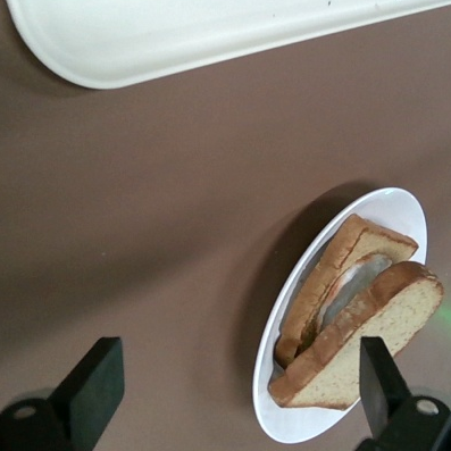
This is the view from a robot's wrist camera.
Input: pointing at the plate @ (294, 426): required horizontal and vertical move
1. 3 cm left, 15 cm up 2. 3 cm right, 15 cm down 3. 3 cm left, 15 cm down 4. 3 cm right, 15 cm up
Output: 2.
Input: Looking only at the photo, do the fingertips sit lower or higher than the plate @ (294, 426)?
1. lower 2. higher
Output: 2.
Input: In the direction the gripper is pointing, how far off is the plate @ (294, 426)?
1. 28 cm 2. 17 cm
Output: 2.
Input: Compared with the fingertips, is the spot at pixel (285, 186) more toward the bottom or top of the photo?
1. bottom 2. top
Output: 2.
